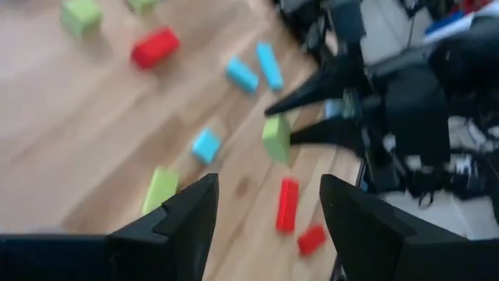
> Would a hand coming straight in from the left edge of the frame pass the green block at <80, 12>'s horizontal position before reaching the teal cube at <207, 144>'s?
Yes
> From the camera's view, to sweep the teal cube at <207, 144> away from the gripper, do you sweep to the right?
No
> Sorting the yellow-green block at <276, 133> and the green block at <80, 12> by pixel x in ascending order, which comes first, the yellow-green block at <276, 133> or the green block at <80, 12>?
The green block
